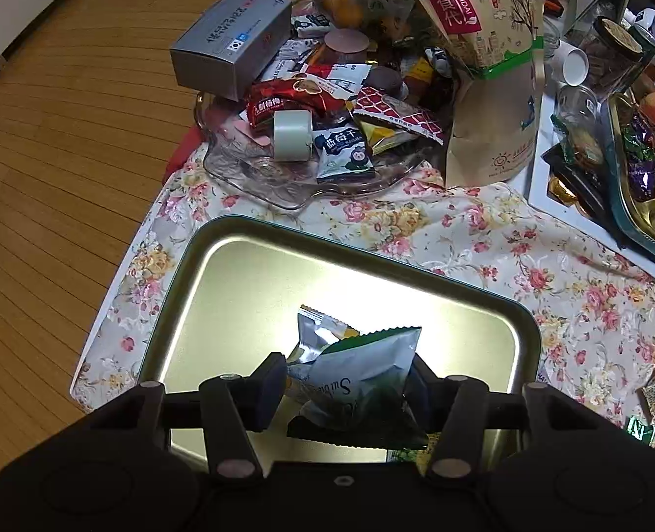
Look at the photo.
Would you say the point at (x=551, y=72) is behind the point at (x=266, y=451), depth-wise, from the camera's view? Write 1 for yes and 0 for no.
1
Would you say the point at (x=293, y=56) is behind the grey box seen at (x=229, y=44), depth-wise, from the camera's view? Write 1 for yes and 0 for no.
1
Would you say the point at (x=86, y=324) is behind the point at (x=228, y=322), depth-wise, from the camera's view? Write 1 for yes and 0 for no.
1
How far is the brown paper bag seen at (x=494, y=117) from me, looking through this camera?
28.3 centimetres
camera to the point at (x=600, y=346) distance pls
29.7 centimetres
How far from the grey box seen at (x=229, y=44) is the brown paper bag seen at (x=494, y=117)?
25.3 centimetres
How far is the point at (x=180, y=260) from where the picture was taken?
30.3 centimetres
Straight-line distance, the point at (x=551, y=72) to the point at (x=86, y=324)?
86.6 centimetres
